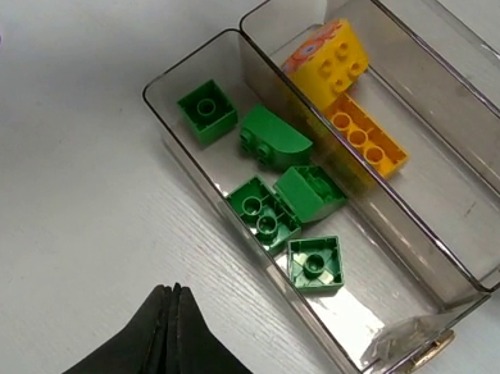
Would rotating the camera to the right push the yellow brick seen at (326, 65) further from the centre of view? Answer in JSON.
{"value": "no"}
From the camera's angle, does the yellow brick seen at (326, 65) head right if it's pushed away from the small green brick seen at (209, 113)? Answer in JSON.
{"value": "yes"}
